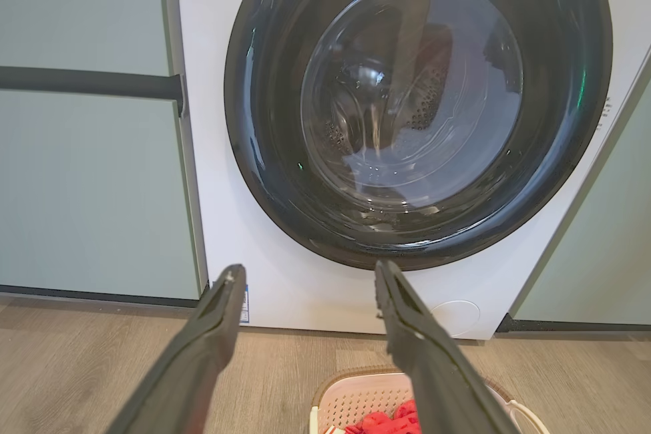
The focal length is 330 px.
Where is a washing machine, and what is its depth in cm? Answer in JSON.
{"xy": [402, 119], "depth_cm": 46.8}
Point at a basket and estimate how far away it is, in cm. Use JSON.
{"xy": [363, 391], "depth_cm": 49.3}
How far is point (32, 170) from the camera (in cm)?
49.3
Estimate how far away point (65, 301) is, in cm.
73.2
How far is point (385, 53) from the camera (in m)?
0.42
